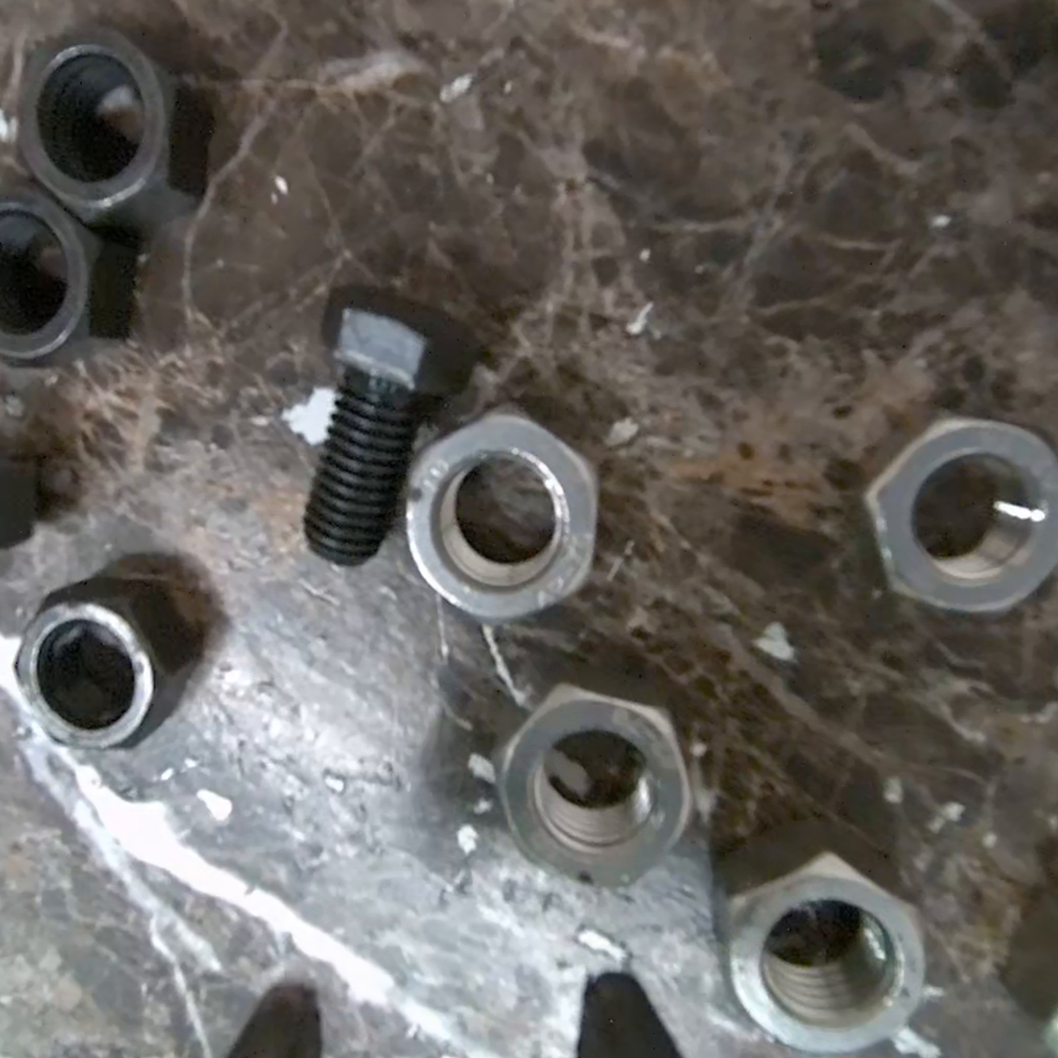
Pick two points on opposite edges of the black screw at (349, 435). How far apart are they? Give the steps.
True size ≈ 3.1 cm
Endpoints: (304, 526), (415, 303)
Apparent size = sqrt((415 - 304)^2 + (526 - 303)^2) = 249 px
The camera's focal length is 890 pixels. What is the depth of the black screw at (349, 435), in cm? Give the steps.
Depth = focal length * true size / apparent size = 890 * 3.1 / 249 = 11.1 cm
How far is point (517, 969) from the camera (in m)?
0.132
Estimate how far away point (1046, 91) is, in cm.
10.5
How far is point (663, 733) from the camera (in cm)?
11.1
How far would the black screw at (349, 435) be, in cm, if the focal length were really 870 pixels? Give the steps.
Depth = focal length * true size / apparent size = 870 * 3.1 / 249 = 10.8 cm
